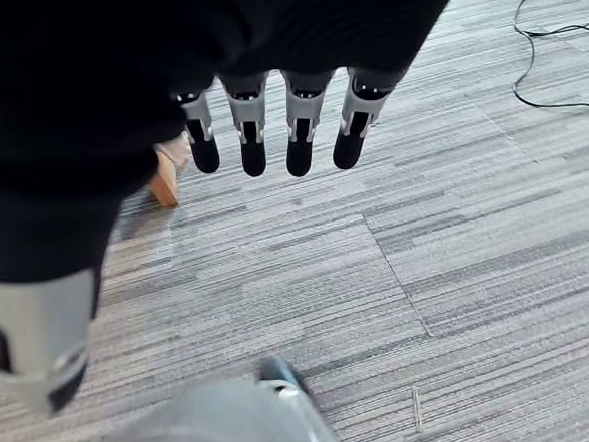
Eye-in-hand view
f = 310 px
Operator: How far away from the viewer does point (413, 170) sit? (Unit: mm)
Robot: 769 mm.
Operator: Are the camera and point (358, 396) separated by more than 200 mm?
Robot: Yes.
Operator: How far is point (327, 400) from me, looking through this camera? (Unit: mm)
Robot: 476 mm.
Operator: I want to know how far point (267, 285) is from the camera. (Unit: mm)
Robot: 611 mm.
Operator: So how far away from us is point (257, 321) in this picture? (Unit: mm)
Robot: 568 mm.
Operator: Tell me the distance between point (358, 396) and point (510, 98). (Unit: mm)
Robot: 900 mm.
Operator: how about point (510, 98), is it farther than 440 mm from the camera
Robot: Yes.
